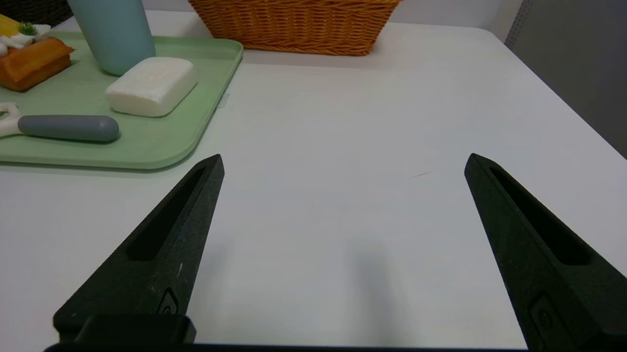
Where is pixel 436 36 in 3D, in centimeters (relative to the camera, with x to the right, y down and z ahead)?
(19.9, -23.5, 52.4)

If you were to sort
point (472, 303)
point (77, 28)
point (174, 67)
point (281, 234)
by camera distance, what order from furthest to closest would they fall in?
point (77, 28) > point (174, 67) > point (281, 234) > point (472, 303)

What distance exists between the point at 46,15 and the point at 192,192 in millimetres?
583

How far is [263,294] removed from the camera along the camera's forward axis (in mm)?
188

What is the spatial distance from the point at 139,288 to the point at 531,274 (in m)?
0.092

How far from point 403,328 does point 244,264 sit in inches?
4.00

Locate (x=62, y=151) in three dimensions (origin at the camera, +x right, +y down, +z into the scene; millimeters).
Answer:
(-217, -23, 270)

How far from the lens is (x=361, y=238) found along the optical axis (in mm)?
220

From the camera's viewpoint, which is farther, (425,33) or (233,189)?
(425,33)

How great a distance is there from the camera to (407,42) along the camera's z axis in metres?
0.495

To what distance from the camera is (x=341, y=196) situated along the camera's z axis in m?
0.249

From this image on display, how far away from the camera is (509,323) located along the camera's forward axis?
0.181 metres

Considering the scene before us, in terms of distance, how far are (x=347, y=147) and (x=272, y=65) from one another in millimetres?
191

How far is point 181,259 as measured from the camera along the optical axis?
0.083m

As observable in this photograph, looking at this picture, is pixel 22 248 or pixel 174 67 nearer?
pixel 22 248

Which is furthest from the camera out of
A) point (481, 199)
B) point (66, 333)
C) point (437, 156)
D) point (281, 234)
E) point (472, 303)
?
point (437, 156)

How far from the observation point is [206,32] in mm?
487

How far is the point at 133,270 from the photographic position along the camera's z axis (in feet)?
0.230

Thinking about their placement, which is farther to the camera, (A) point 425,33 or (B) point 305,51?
(A) point 425,33

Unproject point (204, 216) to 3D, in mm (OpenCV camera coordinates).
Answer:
(-36, 12, 101)

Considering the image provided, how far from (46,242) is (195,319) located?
12.0cm

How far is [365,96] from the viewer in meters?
0.367

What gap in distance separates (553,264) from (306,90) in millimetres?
327
